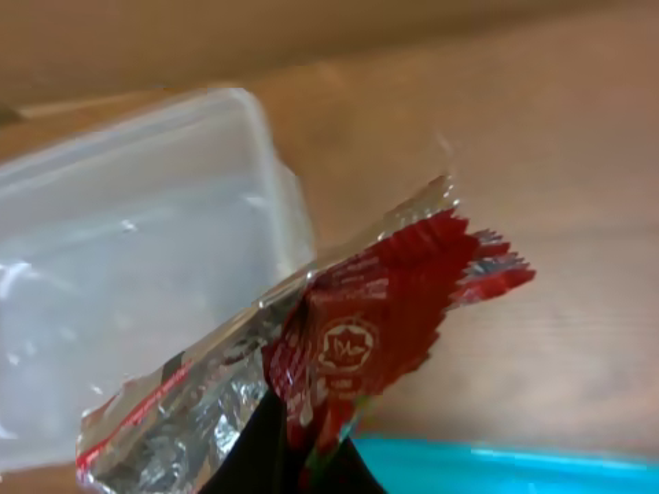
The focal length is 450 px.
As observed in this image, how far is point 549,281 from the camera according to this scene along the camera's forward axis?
0.900 ft

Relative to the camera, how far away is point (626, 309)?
0.858 feet

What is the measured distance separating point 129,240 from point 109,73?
162mm

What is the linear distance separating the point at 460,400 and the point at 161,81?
354mm

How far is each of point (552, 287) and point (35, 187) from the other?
33.8cm

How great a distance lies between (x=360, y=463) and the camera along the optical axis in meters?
0.063

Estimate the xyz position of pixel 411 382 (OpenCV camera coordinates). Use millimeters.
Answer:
(49, 83, 277)

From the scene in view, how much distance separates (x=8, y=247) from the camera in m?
0.358

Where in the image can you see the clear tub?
(62, 275)

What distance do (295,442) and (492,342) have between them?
0.749ft

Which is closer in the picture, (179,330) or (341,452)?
(341,452)

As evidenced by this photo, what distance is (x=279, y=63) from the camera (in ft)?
1.199

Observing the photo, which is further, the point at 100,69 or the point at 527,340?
the point at 100,69

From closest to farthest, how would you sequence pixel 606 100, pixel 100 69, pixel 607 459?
1. pixel 607 459
2. pixel 606 100
3. pixel 100 69

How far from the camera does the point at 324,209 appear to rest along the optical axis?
0.321m

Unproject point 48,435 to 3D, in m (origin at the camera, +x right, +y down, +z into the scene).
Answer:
(-0.214, 0.144, 0.322)

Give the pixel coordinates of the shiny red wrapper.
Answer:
(390, 323)

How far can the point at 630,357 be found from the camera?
0.836 feet

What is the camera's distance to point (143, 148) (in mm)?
267
